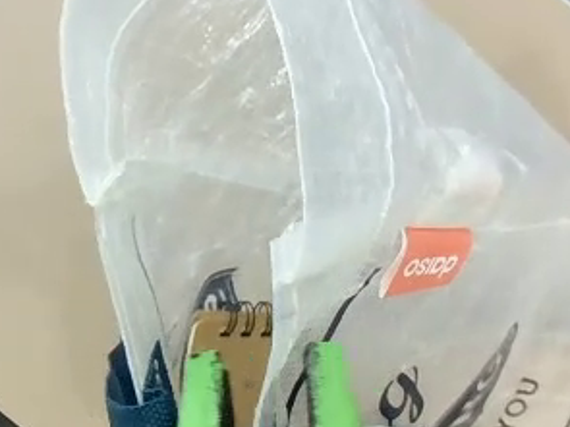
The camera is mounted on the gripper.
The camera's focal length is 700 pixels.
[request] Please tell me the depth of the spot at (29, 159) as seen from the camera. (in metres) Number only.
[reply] 0.595
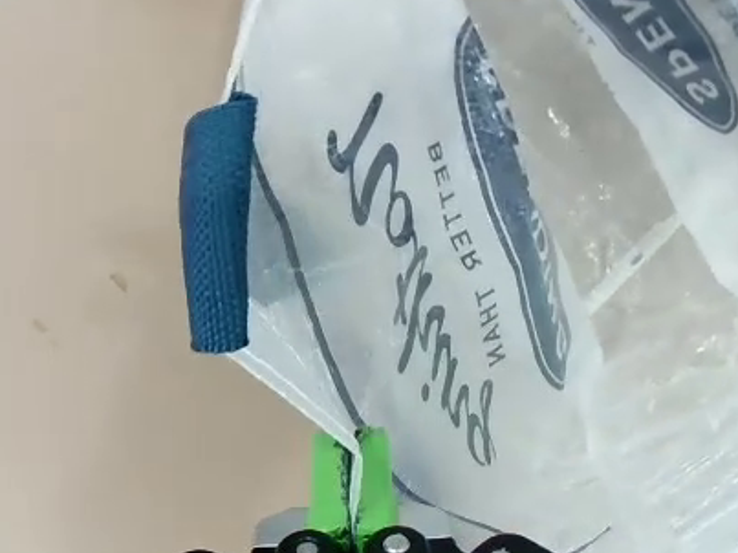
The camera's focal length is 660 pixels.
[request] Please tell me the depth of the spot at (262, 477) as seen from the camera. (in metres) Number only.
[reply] 0.387
